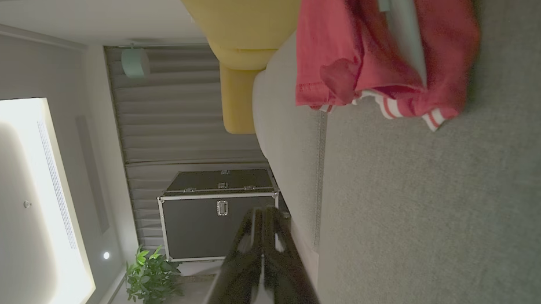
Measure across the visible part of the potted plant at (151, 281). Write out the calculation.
Real size: about 60.8 cm
Edge pixels: (134, 262), (168, 299)
Size in the image = sqrt((168 - 134)^2 + (299 - 262)^2) = 50 px
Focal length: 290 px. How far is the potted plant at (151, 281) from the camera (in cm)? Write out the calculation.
Depth = focal length * real size / size in the image = 290 * 60.8 / 50 = 352.6 cm
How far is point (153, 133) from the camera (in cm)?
361.6
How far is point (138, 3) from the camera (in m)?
1.674
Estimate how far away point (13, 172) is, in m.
2.208
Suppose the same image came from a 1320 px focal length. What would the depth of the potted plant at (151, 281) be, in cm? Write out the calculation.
Depth = focal length * real size / size in the image = 1320 * 60.8 / 50 = 1605.1 cm
